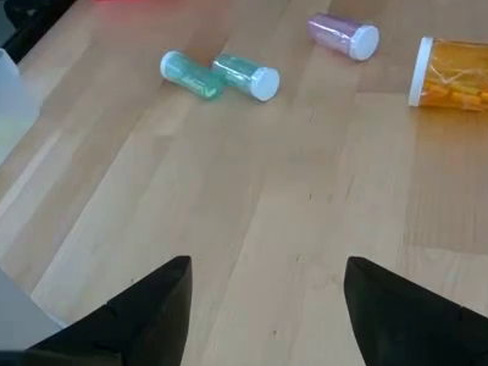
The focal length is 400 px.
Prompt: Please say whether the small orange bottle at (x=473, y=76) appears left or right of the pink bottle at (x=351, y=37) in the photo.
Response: right

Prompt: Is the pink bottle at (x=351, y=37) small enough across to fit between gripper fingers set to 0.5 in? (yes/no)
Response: no

